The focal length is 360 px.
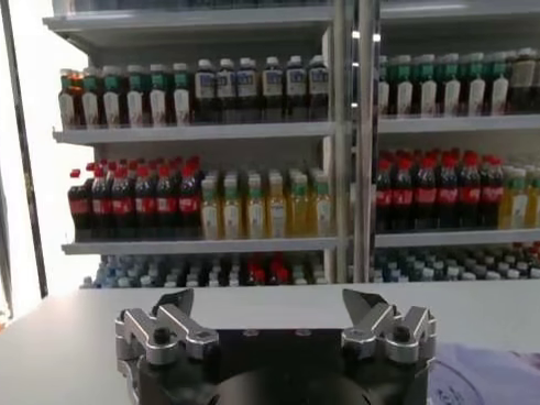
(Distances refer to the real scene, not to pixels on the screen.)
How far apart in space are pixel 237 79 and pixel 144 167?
0.413 metres

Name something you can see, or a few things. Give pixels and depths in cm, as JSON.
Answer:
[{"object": "shirt", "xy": [517, 374], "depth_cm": 39.0}]

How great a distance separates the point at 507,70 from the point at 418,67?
0.894 ft

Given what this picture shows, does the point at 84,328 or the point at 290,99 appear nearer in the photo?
the point at 84,328

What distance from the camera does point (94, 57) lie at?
134.6 cm

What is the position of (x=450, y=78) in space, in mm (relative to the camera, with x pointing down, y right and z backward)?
(-383, 557, -1162)

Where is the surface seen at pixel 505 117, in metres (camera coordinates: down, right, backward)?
(-0.256, 0.708, -1.137)

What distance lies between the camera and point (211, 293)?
0.600 m

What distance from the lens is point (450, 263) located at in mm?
1312

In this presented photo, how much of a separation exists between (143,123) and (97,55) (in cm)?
45.7

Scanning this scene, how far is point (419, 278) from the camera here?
3.989ft

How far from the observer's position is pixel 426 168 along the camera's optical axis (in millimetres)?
1172

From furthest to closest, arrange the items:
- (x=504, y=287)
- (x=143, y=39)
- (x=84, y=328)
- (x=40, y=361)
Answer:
(x=143, y=39), (x=504, y=287), (x=84, y=328), (x=40, y=361)

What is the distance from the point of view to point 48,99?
1.636 m

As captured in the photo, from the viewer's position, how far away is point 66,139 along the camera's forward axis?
3.625ft

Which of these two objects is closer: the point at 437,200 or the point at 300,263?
the point at 437,200

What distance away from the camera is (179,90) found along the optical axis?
1.105m

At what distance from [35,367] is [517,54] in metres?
1.448
